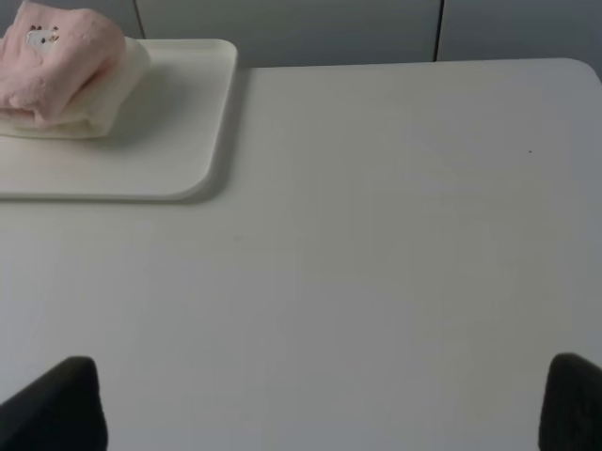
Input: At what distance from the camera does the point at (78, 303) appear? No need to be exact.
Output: 17 inches
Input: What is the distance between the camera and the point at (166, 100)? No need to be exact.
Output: 24 inches
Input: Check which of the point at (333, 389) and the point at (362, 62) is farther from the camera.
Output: the point at (362, 62)
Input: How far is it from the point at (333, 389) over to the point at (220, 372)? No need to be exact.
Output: 3 inches
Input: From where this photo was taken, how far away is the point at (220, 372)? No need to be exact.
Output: 16 inches
